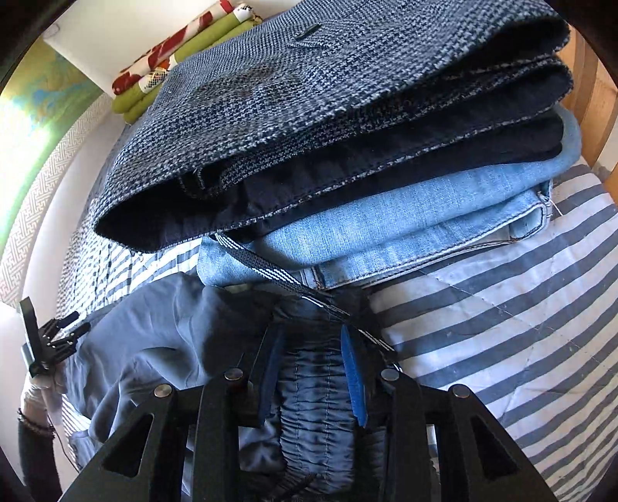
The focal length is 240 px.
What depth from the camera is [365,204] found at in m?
0.096

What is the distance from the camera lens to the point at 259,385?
0.228 ft

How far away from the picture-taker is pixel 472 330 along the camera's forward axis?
8.7cm

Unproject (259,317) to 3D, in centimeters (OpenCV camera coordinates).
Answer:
(-2.6, 2.8, 12.3)

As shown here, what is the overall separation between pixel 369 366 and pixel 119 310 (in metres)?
0.198

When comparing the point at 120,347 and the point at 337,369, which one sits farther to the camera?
the point at 120,347

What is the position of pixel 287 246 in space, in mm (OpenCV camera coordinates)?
(-9, -8, 109)

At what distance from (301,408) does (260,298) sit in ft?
0.205

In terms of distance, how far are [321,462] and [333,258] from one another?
3.96 inches

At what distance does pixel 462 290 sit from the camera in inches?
3.72

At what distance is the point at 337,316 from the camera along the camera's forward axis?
11.1 centimetres

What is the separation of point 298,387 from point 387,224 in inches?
3.33

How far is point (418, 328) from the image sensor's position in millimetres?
99

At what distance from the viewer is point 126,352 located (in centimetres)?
13.7

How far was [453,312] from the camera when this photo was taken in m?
0.094

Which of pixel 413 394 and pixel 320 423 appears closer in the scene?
pixel 413 394

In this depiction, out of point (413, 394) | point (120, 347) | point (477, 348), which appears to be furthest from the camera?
point (120, 347)

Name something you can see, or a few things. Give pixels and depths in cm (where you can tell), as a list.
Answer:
- gathered elastic waistband [313,386]: 10.0 cm
- wooden slatted rail [595,97]
- striped cord [270,270]
- pants [155,340]: 13.8 cm
